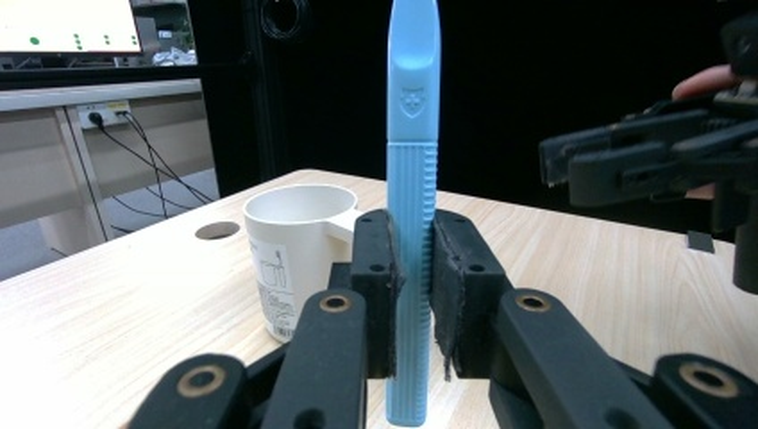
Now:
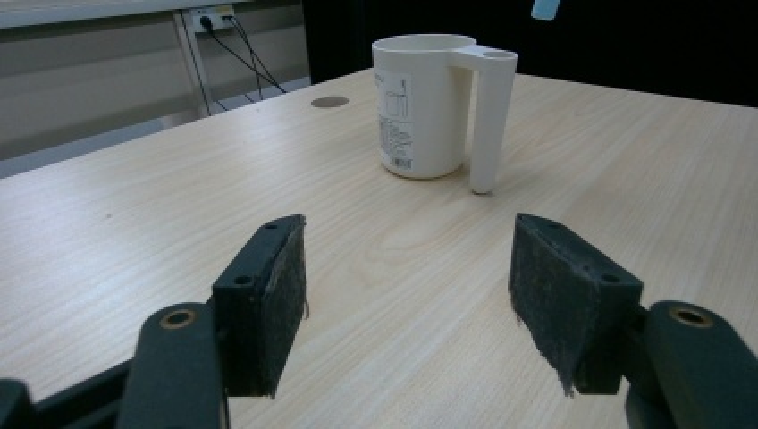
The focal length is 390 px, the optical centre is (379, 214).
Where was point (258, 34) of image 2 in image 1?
[157, 129]
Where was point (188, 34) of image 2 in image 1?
[73, 131]
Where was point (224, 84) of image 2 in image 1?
[117, 180]
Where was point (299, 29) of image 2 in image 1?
[202, 123]
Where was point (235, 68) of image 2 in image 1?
[129, 163]
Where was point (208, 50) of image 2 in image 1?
[97, 146]
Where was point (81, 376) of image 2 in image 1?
out of view
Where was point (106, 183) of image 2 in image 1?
out of view
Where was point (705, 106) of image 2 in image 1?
[580, 220]
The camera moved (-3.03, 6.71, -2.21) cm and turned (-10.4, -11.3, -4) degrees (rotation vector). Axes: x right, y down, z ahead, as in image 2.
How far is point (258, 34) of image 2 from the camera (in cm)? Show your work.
In image 1: (157, 129)
Lens distortion: small
Corrected for the turn = (157, 129) rotated by (10.4, 11.3, 4) degrees = (249, 49)
Shift in y = 49 - 34 = 15 px
Pixels from centre = 49 - 214 = -165 px
Depth = (focal length × move down - pixels from centre × move ahead) / shift = (390 × 6.71 - (-165) × (-2.21)) / 15 = (2616.9 - 364.65) / 15 = 2252.25 / 15 = 150.2 cm
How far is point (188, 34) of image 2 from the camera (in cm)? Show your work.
In image 1: (73, 131)
Lens distortion: small
Corrected for the turn = (73, 131) rotated by (10.4, 11.3, 4) degrees = (177, 51)
Shift in y = 51 - 34 = 17 px
Pixels from centre = 51 - 214 = -163 px
Depth = (focal length × move down - pixels from centre × move ahead) / shift = (390 × 6.71 - (-163) × (-2.21)) / 17 = (2616.9 - 360.23) / 17 = 2256.67 / 17 = 132.7 cm
